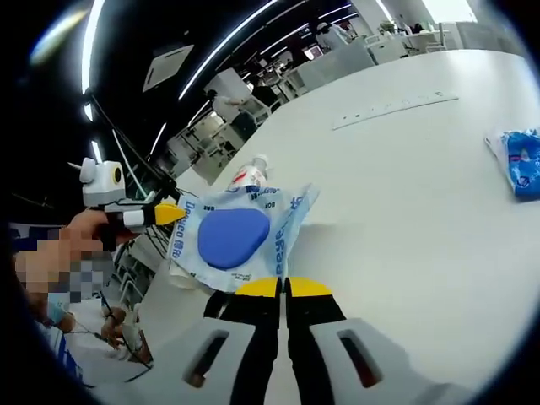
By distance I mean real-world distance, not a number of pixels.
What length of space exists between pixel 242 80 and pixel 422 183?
642.9 cm

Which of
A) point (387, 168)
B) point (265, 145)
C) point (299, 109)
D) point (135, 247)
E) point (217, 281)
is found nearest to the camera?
point (217, 281)

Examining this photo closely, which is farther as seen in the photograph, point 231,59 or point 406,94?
point 231,59

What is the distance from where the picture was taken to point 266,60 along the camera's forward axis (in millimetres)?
2586

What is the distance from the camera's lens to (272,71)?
110.15 inches

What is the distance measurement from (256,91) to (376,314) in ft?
10.303

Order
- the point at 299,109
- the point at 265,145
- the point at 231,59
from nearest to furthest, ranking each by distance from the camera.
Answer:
the point at 265,145 → the point at 299,109 → the point at 231,59

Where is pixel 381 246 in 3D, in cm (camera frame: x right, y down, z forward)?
(9.1, 4.4, 13.5)

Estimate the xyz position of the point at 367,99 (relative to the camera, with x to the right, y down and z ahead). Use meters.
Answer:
(0.223, -0.248, 0.361)

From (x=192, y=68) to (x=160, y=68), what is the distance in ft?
5.417

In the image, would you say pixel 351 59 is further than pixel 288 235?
Yes

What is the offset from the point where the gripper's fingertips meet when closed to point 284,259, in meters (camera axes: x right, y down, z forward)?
(-0.007, -0.009, 0.001)

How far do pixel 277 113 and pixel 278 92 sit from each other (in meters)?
2.929

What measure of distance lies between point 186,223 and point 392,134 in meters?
0.339

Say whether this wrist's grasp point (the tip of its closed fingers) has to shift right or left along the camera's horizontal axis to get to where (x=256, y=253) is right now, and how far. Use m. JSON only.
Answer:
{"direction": "left", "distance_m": 0.032}

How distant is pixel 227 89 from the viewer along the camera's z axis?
16.080 feet

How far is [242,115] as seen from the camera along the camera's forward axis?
124.28 inches

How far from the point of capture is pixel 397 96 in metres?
0.285

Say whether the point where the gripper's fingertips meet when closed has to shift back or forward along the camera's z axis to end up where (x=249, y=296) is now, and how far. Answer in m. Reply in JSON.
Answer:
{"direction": "back", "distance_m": 0.047}

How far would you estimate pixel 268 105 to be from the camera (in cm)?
266.5

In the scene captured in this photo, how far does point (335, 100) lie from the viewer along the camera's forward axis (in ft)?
1.584

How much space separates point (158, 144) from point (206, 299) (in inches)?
232.57

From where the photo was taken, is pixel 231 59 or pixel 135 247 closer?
pixel 135 247

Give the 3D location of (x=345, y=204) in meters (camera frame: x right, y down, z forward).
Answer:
(0.076, 0.009, 0.196)

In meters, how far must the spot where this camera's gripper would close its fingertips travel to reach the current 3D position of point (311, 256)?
0.053

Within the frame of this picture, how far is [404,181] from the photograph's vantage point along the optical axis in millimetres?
160

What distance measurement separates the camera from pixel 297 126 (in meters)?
0.500
